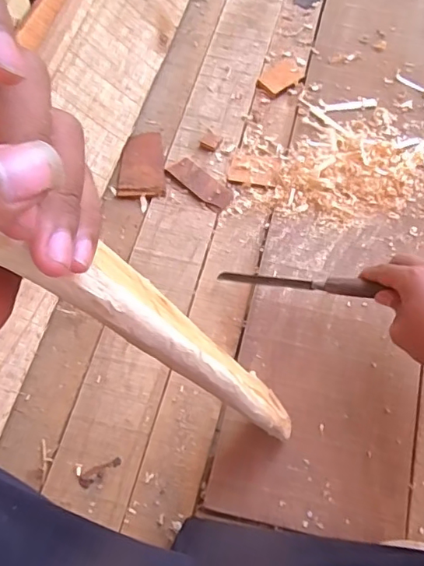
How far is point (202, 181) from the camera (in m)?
0.638
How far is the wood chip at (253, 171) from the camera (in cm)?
65.4
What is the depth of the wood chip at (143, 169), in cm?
65.5
